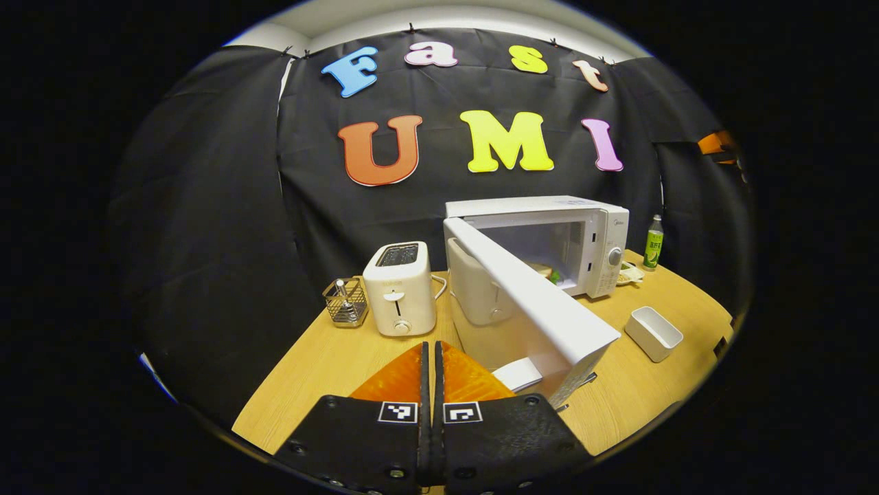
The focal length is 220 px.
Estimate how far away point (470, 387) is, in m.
0.083
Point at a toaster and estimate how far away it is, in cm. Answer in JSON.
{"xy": [400, 288], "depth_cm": 35.6}
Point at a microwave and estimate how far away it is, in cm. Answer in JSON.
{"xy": [549, 240], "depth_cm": 53.2}
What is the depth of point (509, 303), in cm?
12.4
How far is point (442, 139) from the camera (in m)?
0.673
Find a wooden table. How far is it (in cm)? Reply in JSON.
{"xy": [323, 364], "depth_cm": 30.6}
